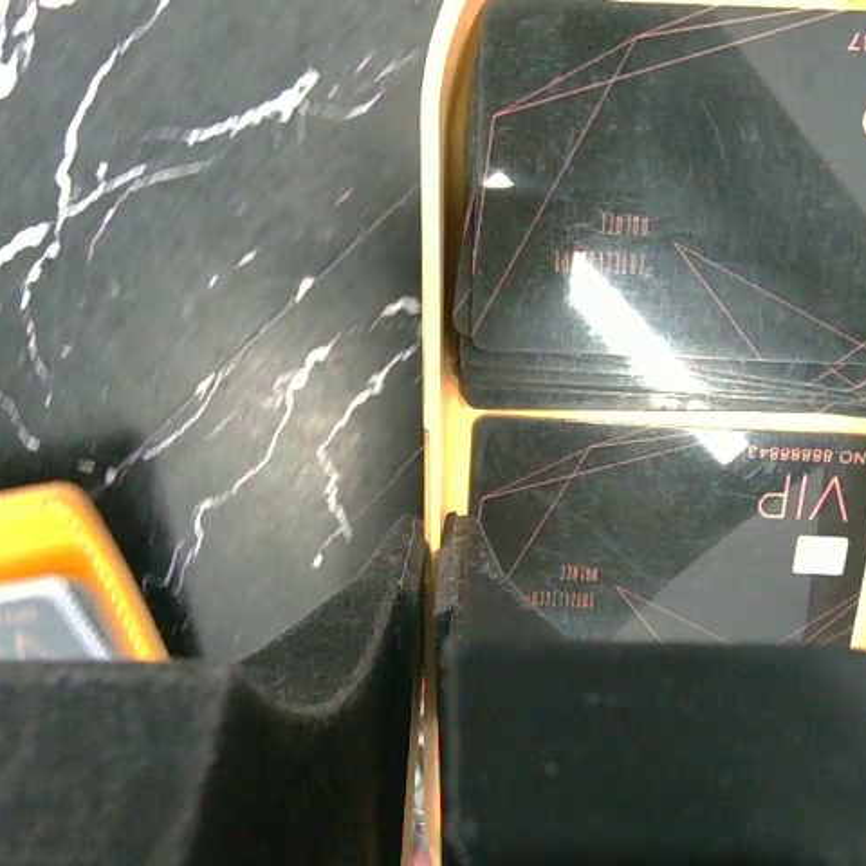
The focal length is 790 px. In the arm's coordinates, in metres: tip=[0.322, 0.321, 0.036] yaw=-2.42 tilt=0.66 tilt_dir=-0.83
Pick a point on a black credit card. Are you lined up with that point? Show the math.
Black credit card: at (677, 533)
Going straight down, the gripper lands at: (438, 502)
Gap right in the image ≈ 0.045 m
Gap up in the image ≈ 0.001 m
Image right, in the arm's axes = (cos(yaw), sin(yaw)) = (cos(-2.42), sin(-2.42)) = (-0.751, -0.661)
Image up, in the arm's axes = (-sin(yaw), cos(yaw)) = (0.661, -0.751)
Move = gap right × image right + gap up × image up = 0.045 × (-0.751, -0.661) + 0.001 × (0.661, -0.751) = (-0.033, -0.030) m
New position = tip + move = (0.322, 0.321) + (-0.033, -0.030) = (0.289, 0.291) m
Distance to move = √((-0.033)² + (-0.030)²) = 0.045 m
Lined up (within 0.02 m)? 0.045 ≥ 0.02, so no
